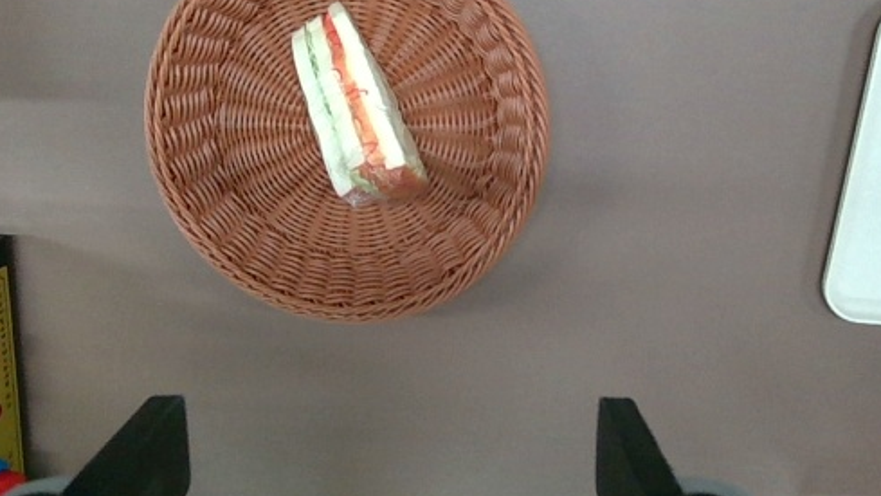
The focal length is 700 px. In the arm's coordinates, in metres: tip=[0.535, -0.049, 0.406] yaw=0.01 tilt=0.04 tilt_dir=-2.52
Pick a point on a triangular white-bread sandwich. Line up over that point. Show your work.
Triangular white-bread sandwich: pixel (370, 156)
Where the gripper would land: (446, 158)
Offset right in the image ≈ -0.044 m
Offset up in the image ≈ 0.018 m
Image right, in the arm's axes = (cos(yaw), sin(yaw)) = (cos(0.01), sin(0.01)) = (1.000, 0.010)
Image up, in the arm's axes = (-sin(yaw), cos(yaw)) = (-0.010, 1.000)
Move = offset right · image right + offset up · image up = -0.044 · (1.000, 0.010) + 0.018 · (-0.010, 1.000) = (-0.044, 0.018) m
Target = tip + move = (0.535, -0.049) + (-0.044, 0.018) = (0.491, -0.031) m
Distance to move = √((-0.044)² + 0.018²) = 0.048 m
Lined up before the move (within 0.02 m)? 0.048 ≥ 0.02, so no
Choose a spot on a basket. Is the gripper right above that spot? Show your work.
Basket: pixel (235, 156)
Where the gripper would land: (446, 158)
Offset right in the image ≈ -0.167 m
Offset up in the image ≈ 0.003 m
Image right, in the arm's axes = (cos(yaw), sin(yaw)) = (cos(0.01), sin(0.01)) = (1.000, 0.010)
Image up, in the arm's axes = (-sin(yaw), cos(yaw)) = (-0.010, 1.000)
Move = offset right · image right + offset up · image up = -0.167 · (1.000, 0.010) + 0.003 · (-0.010, 1.000) = (-0.167, 0.001) m
Target = tip + move = (0.535, -0.049) + (-0.167, 0.001) = (0.368, -0.048) m
Distance to move = √((-0.167)² + 0.001²) = 0.167 m
Lined up (within 0.02 m)? 0.167 ≥ 0.02, so no
